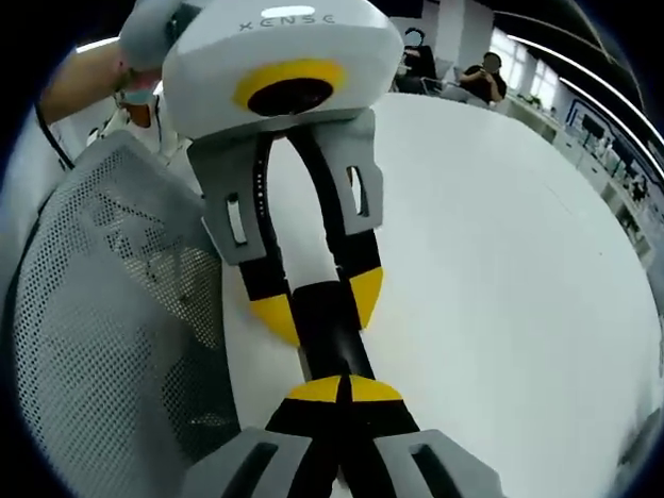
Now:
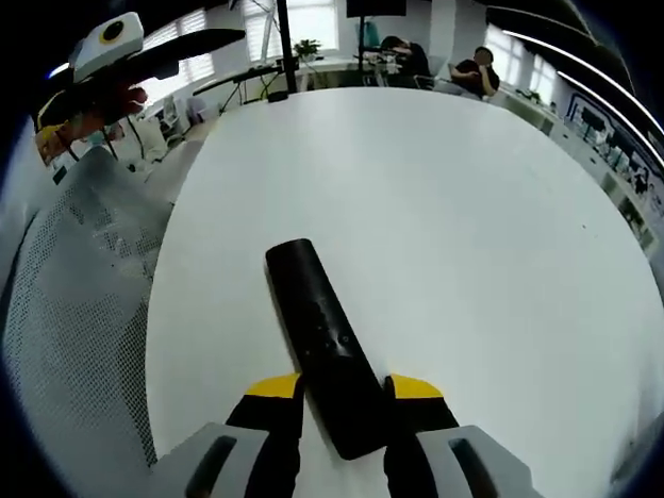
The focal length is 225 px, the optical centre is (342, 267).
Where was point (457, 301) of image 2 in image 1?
[530, 327]
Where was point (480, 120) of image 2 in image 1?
[507, 139]
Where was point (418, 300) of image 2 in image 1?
[509, 329]
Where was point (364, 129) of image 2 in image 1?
[420, 145]
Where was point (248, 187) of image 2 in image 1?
hidden
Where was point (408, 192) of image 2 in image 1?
[482, 224]
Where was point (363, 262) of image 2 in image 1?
[469, 298]
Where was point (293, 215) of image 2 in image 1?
[393, 245]
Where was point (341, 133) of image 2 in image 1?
[400, 148]
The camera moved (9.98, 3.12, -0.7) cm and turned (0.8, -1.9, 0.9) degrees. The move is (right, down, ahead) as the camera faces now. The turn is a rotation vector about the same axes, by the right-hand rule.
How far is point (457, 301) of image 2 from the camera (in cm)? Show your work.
Match in image 1: (530, 327)
Lens distortion: too large to triangulate
Depth ≈ 15.4 cm
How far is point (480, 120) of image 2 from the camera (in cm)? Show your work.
Match in image 1: (507, 139)
Lens distortion: too large to triangulate
Depth ≈ 41.8 cm
